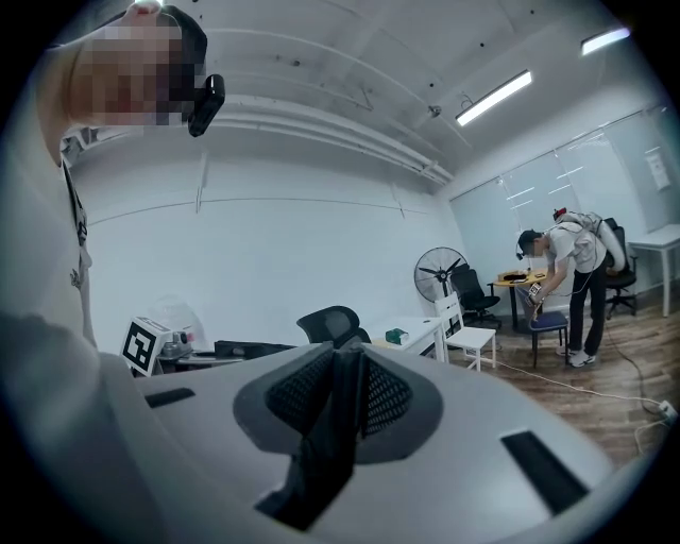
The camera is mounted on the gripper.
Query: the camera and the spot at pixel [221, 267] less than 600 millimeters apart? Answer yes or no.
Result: no
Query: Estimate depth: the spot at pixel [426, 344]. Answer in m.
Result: 2.067 meters
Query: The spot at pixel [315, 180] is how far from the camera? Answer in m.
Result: 1.733 meters
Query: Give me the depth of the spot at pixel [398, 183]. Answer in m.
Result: 2.572 meters
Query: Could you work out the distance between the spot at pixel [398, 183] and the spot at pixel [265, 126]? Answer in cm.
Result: 225.5 centimeters
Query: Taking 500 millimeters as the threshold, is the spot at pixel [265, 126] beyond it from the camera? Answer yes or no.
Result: yes
